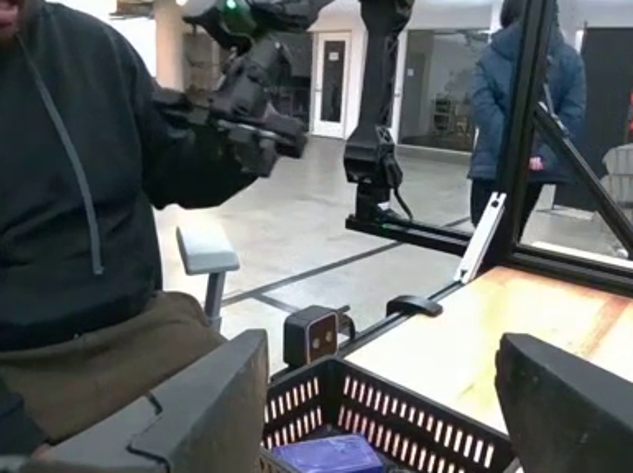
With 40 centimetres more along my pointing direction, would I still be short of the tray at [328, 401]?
no
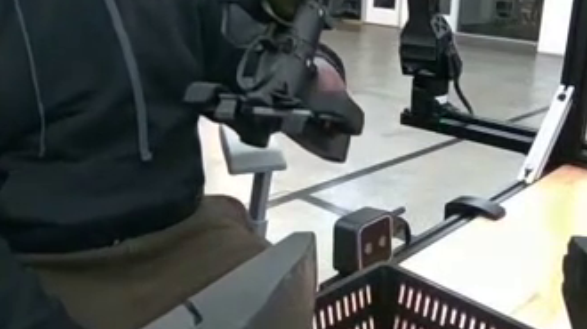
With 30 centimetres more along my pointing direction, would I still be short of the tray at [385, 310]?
no
